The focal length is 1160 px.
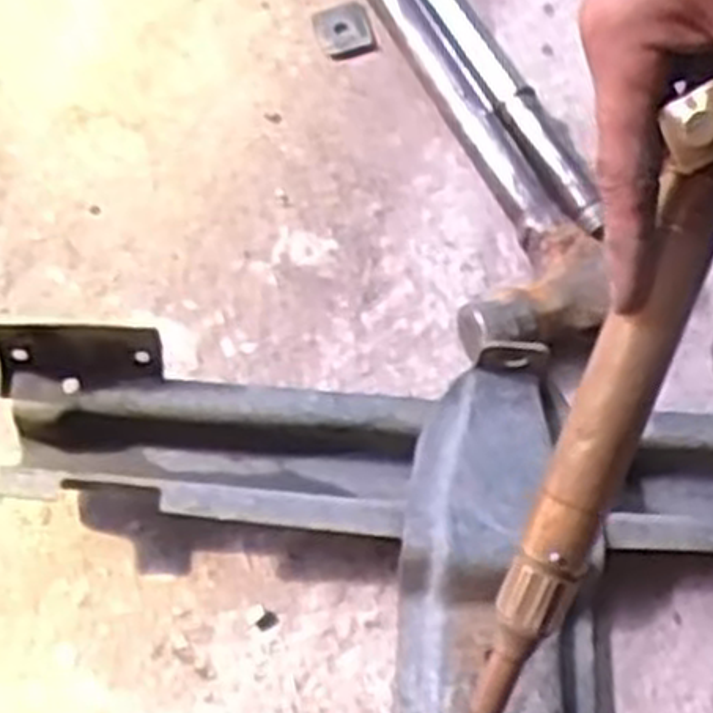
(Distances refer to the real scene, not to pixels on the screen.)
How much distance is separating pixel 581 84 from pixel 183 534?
363 millimetres

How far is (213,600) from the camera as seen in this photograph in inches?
22.26

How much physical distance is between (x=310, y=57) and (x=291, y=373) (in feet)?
0.693

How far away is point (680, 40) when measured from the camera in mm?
354

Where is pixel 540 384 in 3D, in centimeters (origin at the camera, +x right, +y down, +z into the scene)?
(8.8, 1.4, 55.8)

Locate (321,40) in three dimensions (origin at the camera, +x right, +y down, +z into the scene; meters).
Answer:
(-0.021, -0.190, 0.718)

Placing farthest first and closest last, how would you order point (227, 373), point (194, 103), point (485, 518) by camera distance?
point (194, 103) → point (227, 373) → point (485, 518)

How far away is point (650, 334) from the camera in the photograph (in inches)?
15.70

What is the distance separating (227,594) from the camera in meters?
0.567

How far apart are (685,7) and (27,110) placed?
0.458m

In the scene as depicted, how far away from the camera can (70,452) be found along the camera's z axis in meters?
0.570

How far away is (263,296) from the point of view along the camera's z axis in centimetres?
64.2

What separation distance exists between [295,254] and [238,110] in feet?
0.338

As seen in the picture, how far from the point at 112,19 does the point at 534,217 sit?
0.291 m

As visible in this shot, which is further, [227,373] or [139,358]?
[227,373]

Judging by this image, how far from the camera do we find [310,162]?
67.9 cm

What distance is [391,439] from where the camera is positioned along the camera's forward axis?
567 millimetres

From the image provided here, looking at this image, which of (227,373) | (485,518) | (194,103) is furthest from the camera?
(194,103)

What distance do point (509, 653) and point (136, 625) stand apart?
0.213 metres

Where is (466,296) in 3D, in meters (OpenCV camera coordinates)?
(0.061, -0.033, 0.642)

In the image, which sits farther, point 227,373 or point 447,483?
point 227,373

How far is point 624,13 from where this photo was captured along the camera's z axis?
35.3cm

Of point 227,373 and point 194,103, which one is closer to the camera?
point 227,373
